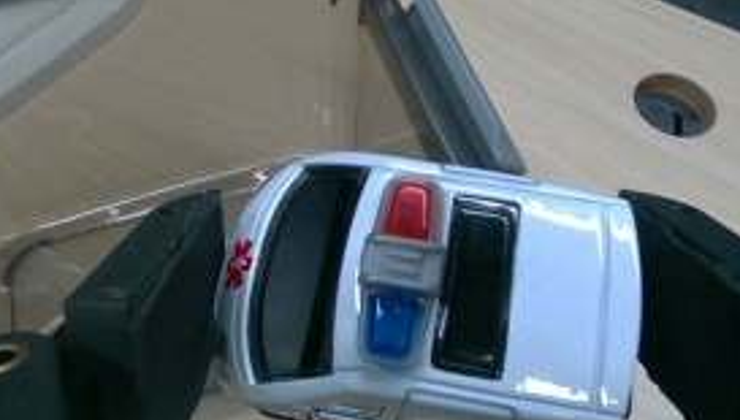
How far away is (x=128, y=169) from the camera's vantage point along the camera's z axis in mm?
311

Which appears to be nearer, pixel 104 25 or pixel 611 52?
pixel 104 25

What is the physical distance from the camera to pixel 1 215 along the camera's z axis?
0.984 ft

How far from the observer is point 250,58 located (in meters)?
0.268

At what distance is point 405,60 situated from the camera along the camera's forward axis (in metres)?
0.203

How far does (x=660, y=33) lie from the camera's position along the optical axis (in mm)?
386

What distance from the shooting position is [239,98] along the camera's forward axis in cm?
28.9

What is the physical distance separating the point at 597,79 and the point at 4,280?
0.356 m

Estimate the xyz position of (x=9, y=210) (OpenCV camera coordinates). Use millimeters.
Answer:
(-186, 0, 300)

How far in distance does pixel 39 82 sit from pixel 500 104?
0.246 metres

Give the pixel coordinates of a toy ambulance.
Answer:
(432, 304)

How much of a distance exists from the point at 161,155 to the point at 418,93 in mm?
170

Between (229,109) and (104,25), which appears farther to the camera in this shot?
(229,109)

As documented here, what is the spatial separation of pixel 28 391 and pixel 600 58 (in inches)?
15.10

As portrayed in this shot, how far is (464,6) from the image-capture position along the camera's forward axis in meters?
0.396

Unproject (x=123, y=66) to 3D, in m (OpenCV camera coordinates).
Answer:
(-0.108, -0.063, 0.254)

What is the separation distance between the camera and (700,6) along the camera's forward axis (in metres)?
1.306
